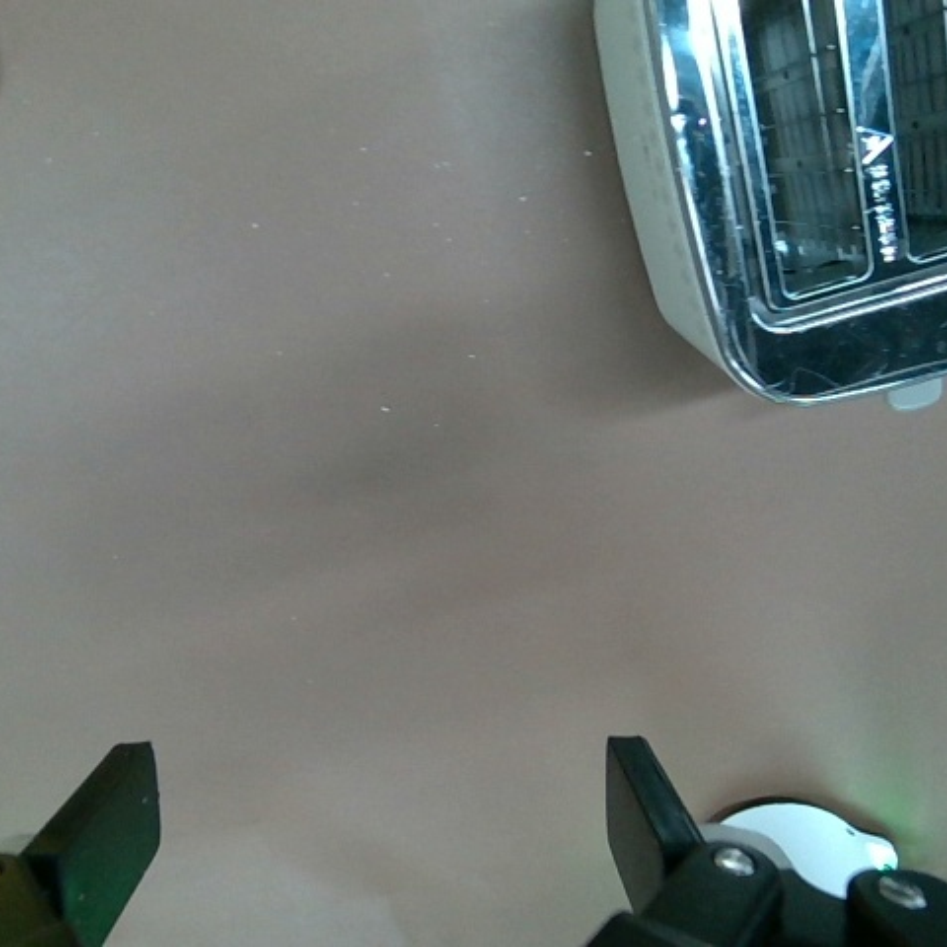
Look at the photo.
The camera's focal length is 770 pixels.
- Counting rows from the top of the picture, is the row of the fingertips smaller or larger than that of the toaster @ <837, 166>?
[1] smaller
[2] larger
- 2
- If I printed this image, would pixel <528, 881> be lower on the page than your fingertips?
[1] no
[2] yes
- 2
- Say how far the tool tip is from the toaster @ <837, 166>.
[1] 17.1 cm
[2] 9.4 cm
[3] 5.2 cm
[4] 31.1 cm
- 4
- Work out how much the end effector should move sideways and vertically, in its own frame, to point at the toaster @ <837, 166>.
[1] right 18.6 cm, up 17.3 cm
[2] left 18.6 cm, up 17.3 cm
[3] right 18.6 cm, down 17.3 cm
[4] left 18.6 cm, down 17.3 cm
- 1
